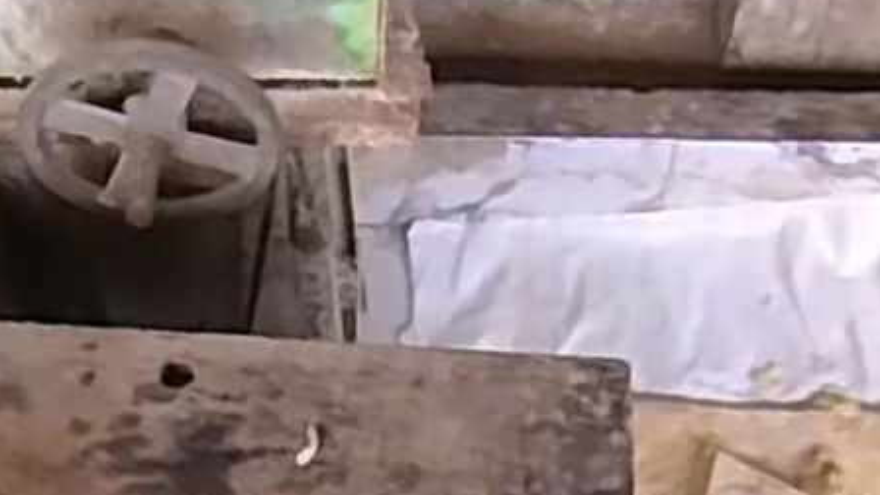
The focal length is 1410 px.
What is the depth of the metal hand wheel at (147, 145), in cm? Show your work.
Edges: (12, 132), (283, 132)
Actual size ~ 20.7 cm
Size in the image = 283 - 12 = 271 px
Distance = focal length * actual size / size in the image = 1410 * 20.7 / 271 = 107.7 cm
